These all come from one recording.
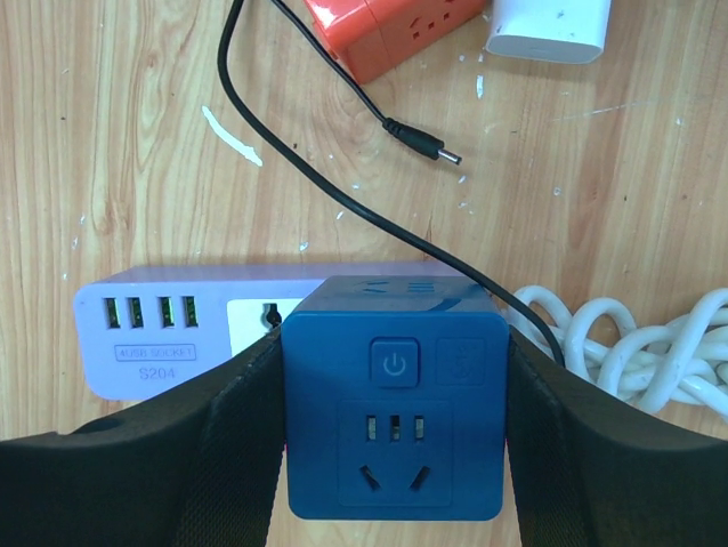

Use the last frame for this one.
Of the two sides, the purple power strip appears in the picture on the left.
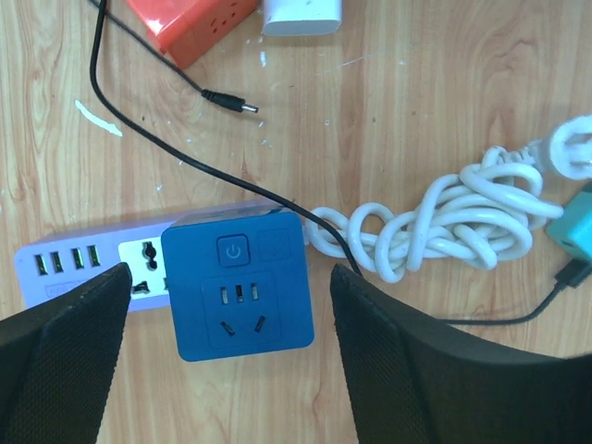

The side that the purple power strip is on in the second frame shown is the left.
